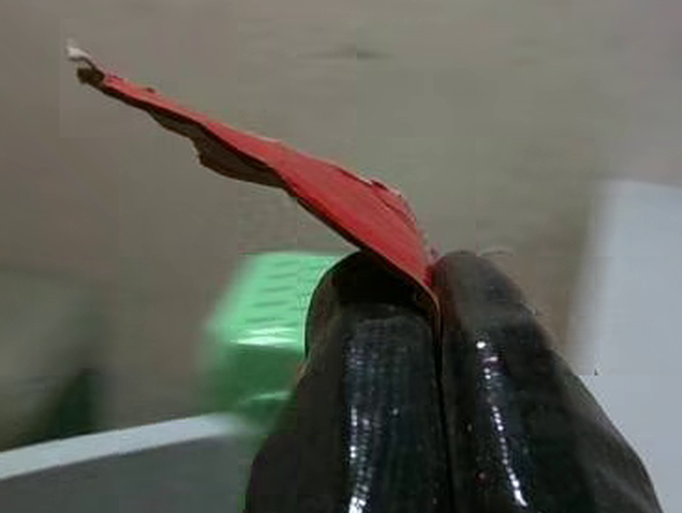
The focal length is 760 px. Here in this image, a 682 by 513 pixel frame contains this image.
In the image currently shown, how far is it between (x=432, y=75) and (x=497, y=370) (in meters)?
0.911

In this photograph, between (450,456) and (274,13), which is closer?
(450,456)

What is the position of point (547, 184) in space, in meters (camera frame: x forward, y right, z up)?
(0.933, 0.262, 0.090)

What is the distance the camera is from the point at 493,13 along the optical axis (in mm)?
889

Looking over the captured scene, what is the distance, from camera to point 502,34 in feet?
2.932

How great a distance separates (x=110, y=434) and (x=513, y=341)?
0.472 meters

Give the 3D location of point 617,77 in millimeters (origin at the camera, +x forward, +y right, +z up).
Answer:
(869, 331, 214)

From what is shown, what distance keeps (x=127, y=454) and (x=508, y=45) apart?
2.166 ft

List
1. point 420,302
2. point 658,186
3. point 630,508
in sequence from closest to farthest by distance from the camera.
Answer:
point 630,508 → point 420,302 → point 658,186

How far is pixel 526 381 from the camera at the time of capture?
0.210ft

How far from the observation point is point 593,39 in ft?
2.837

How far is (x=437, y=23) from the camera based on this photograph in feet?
3.001

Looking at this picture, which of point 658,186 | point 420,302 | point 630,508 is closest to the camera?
point 630,508

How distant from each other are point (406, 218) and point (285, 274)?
786 millimetres

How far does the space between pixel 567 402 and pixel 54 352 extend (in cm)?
83.7

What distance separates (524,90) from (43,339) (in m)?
0.632

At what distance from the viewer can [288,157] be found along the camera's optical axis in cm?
8.3

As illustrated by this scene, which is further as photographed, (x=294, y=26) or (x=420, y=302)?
(x=294, y=26)

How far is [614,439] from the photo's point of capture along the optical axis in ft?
0.208

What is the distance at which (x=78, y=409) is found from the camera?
2.789 feet

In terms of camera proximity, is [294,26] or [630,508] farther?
[294,26]

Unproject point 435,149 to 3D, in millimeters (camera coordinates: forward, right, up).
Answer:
(970, 125, 140)

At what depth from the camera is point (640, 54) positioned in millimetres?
856
